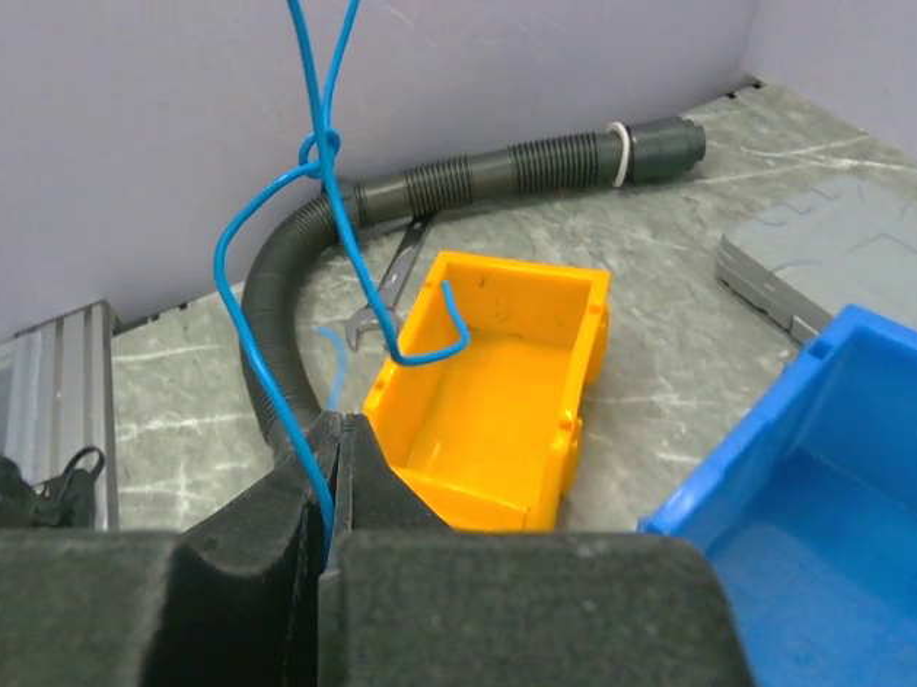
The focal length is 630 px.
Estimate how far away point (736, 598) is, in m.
0.343
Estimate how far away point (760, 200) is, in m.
0.531
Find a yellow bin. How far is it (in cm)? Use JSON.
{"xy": [473, 414], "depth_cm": 45.5}
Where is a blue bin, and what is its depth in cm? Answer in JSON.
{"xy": [821, 509], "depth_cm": 36.1}
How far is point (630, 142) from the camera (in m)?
0.541
